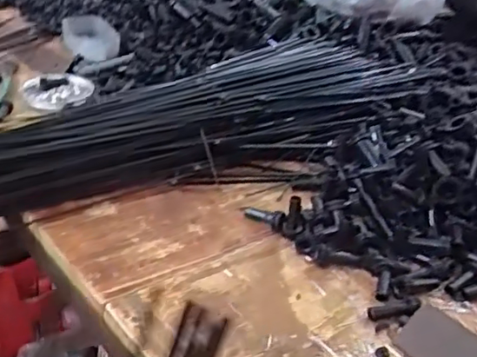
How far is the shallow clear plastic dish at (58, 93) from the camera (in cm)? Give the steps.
Endpoints: (22, 97), (95, 88)
Actual size ≈ 9.7 cm
Size in the image = √((95 − 22)² + (97 − 88)²) = 74 px
Focal length ≈ 600 px
Depth = focal length × actual size / size in the image = 600 × 9.7 / 74 = 78.6 cm
